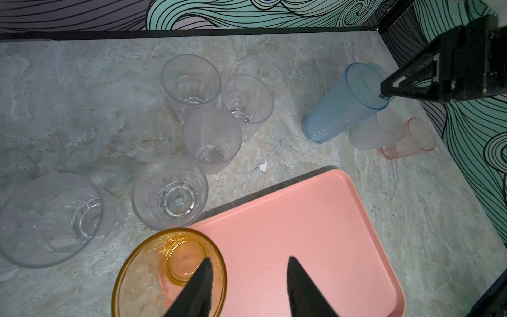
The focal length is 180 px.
The white scrap at (262, 166) is, relative to the gripper in this image, on the right.
From the tray at (315, 233), the jaws are off to the left as seen in the photo.
Toward the white scrap at (262, 166), the tray at (315, 233) must move in the image in this vertical direction: up.
